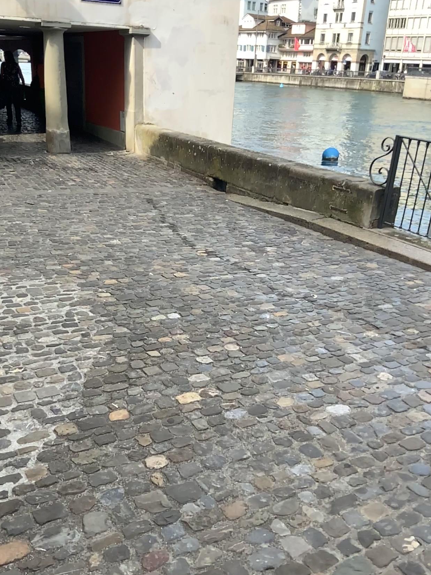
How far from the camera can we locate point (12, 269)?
4354 mm

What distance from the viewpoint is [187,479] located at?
224cm

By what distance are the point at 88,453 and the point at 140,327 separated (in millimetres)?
1330

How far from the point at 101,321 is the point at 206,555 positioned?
6.52 ft

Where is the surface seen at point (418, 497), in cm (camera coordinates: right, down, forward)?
(81, 84, 225)

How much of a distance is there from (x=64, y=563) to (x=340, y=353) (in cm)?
216

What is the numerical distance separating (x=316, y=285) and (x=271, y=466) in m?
2.52

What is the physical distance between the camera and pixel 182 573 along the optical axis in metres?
1.81

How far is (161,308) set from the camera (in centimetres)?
391

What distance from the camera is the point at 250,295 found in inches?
170

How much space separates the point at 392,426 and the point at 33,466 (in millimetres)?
1673

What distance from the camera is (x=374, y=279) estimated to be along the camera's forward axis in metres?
4.94

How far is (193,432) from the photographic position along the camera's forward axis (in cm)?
254

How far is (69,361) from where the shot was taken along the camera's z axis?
3.08 meters

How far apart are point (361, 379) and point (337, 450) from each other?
2.47ft

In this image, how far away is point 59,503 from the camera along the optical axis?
6.74ft

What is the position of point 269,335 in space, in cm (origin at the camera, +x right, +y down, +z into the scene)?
(35, 31, 366)

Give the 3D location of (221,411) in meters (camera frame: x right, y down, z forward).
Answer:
(0.03, 0.60, 2.73)
